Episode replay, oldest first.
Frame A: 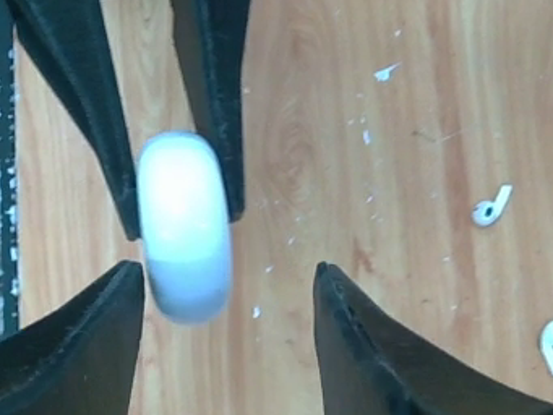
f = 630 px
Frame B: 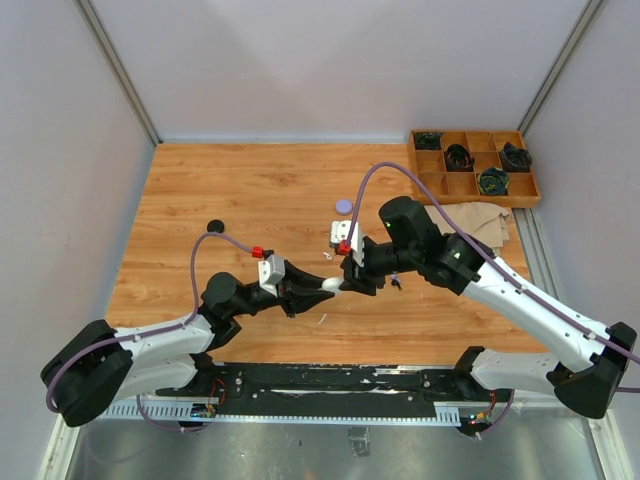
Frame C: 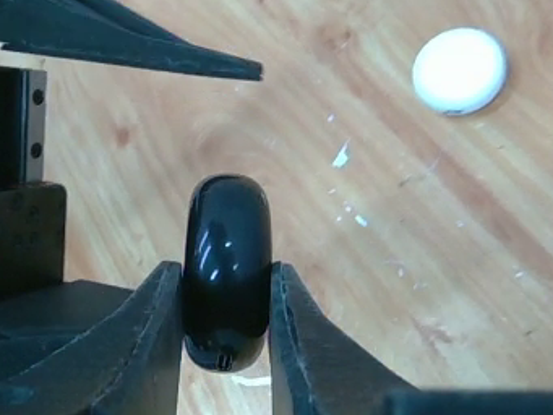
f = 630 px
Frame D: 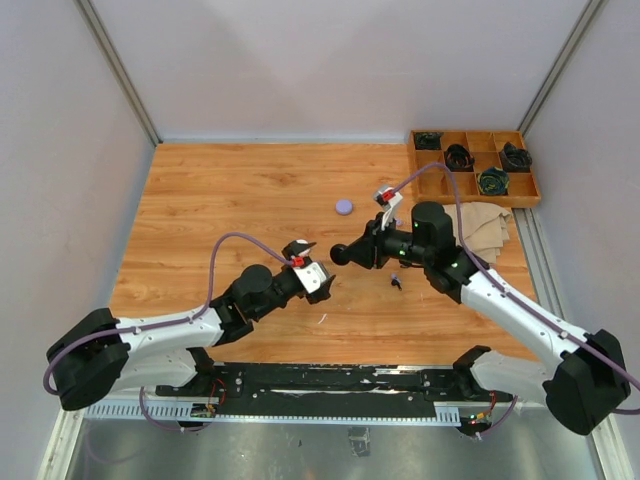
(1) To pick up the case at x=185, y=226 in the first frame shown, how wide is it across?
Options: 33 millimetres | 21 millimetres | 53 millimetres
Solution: 21 millimetres
